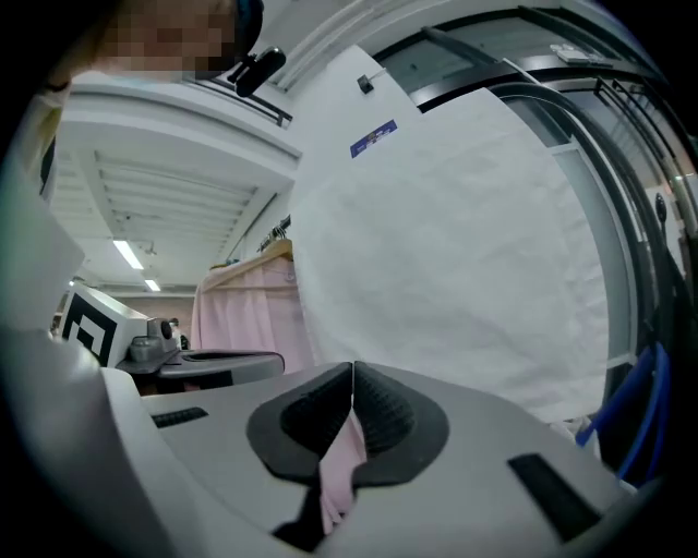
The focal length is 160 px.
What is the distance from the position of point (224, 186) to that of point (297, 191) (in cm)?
96.6

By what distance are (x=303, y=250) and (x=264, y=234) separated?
4.808 feet

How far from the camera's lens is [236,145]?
0.842m

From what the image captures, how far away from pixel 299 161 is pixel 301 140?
307mm

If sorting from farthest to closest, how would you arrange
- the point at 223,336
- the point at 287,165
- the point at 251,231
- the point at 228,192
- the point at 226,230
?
the point at 226,230 > the point at 251,231 > the point at 228,192 > the point at 287,165 > the point at 223,336

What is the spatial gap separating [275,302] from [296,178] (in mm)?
1284

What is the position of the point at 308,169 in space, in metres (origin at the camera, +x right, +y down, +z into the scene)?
(-0.353, -0.873, 1.128)

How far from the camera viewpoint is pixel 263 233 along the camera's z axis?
1587mm

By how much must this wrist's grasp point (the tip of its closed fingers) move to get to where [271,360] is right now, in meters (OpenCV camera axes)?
(-0.071, 0.022, 0.032)

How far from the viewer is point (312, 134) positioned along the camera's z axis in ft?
3.785

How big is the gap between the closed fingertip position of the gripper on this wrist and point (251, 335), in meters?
0.330

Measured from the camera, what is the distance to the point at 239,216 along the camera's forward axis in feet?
6.186

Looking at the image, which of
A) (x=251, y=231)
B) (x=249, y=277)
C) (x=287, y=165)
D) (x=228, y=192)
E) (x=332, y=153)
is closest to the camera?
(x=249, y=277)

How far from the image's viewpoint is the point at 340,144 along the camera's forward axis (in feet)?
2.960

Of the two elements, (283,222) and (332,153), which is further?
(332,153)

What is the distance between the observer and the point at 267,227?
1521 millimetres

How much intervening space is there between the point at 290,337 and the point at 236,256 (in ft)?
8.327

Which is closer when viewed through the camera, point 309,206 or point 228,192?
point 309,206

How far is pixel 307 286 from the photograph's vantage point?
382 mm

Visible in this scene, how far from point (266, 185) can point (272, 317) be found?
4.442ft

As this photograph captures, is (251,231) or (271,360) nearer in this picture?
(271,360)

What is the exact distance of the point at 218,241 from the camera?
234.1cm

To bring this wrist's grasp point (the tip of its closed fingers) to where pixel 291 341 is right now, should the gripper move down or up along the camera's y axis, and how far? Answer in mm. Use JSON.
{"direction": "down", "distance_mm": 108}

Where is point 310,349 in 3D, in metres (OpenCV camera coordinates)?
(-0.121, 0.194, 0.440)

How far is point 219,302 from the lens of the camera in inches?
11.96

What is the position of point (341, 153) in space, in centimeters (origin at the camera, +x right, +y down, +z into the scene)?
(-7.0, -80.3, 88.6)
